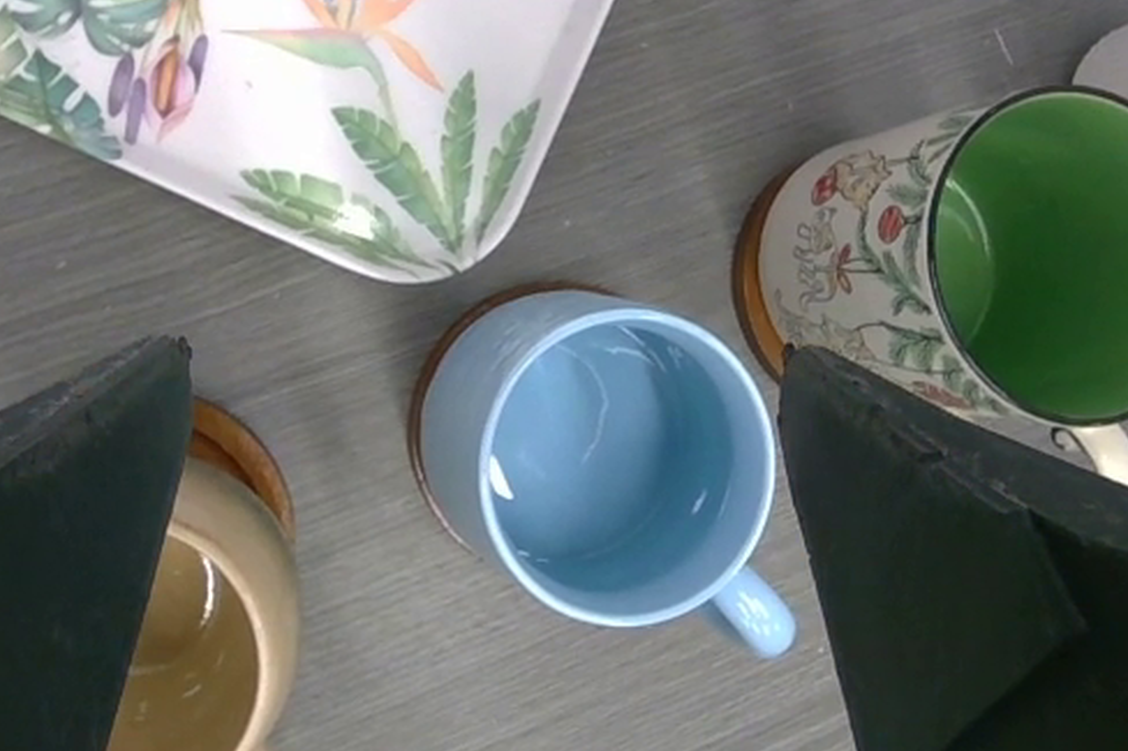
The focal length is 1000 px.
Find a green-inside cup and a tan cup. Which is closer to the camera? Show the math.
Green-inside cup: pixel (1073, 266), depth ≈ 34.7 cm
Tan cup: pixel (209, 678), depth ≈ 29.7 cm
Depths: 29.7 < 34.7
Closer: tan cup
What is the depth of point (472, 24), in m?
0.379
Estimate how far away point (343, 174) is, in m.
0.367
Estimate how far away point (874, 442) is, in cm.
11.1
